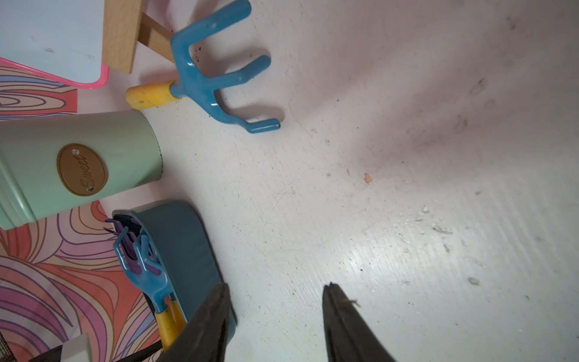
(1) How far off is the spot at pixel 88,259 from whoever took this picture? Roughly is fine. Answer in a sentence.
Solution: The spot at pixel 88,259 has a depth from the camera of 63 cm.
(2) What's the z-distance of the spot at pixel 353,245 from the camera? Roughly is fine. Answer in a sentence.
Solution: Seen from the camera, the spot at pixel 353,245 lies at a depth of 16 cm.
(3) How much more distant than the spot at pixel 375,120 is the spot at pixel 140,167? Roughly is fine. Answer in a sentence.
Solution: Relative to the camera, the spot at pixel 140,167 is deeper than the spot at pixel 375,120 by 16 cm.
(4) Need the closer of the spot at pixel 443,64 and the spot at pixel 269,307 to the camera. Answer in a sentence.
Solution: In the comparison between the spot at pixel 443,64 and the spot at pixel 269,307, the closer to the camera is the spot at pixel 443,64.
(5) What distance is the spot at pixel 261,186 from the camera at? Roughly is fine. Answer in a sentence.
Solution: In this image, the depth of the spot at pixel 261,186 is roughly 19 cm.
